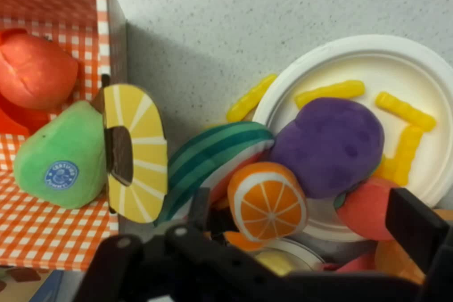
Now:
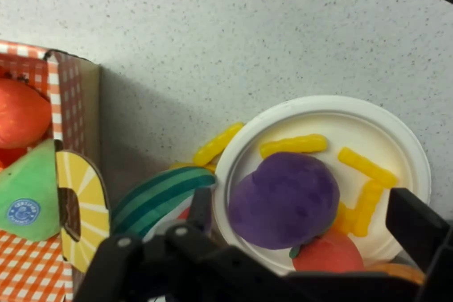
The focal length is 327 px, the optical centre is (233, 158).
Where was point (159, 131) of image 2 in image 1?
[189, 90]
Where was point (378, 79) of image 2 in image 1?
[413, 18]
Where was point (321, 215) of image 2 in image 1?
[370, 155]
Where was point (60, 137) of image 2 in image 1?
[108, 71]
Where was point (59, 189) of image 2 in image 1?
[106, 131]
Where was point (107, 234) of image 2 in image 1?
[164, 170]
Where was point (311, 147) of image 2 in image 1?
[350, 92]
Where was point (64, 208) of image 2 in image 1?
[111, 153]
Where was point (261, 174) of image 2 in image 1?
[305, 119]
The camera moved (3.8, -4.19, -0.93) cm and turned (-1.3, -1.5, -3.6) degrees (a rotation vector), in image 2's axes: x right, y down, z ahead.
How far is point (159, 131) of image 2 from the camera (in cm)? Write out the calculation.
Same point in image 1: (189, 90)
Lens distortion: small
Corrected for the turn = (189, 90) rotated by (1.3, 1.5, 3.6) degrees = (202, 80)
Disparity in y = 80 - 131 = -51 px
Pixels from centre = 80 - 158 = -78 px
Depth = (focal length * move down - pixels from centre * move ahead) / disparity = (327 * (-4.19) - (-78) * (-0.93)) / (-51) = (-1370.13 - 72.54) / (-51) = -1442.67 / (-51) = 28.3 cm
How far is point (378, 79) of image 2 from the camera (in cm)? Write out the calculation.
Same point in image 1: (413, 18)
Lens distortion: small
Corrected for the turn = (413, 18) rotated by (1.3, 1.5, 3.6) degrees = (435, 19)
Disparity in y = 19 - 79 = -60 px
Pixels from centre = 19 - 158 = -139 px
Depth = (focal length * move down - pixels from centre * move ahead) / disparity = (327 * (-4.19) - (-139) * (-0.93)) / (-60) = (-1370.13 - 129.27) / (-60) = -1499.4 / (-60) = 25.0 cm
